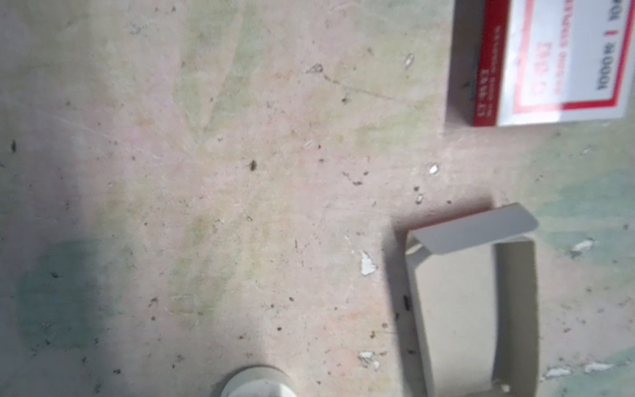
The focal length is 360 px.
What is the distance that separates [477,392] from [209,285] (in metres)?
0.097

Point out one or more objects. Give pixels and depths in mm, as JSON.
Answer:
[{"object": "small red-and-white cardboard box", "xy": [560, 26], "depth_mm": 98}, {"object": "open grey cardboard tray", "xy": [513, 294], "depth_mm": 118}]

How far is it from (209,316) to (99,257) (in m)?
0.039

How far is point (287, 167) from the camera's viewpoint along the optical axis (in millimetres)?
107

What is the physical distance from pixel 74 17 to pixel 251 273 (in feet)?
0.267

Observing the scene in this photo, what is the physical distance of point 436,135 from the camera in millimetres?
111

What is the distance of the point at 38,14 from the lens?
0.091 m

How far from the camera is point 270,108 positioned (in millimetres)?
104

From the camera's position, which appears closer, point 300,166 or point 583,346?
point 300,166

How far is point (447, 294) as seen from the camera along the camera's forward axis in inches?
4.71

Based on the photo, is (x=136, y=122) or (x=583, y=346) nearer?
(x=136, y=122)

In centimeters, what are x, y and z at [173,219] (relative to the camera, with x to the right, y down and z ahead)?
(-4.4, 0.6, 10.4)

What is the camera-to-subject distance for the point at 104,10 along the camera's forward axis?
9.4 cm

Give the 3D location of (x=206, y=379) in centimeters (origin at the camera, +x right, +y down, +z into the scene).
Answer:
(-3.9, 5.8, 11.4)

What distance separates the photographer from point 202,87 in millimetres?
100

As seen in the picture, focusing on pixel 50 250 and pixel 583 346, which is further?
pixel 583 346

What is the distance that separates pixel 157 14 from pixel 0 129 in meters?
0.055

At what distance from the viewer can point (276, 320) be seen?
11.4cm
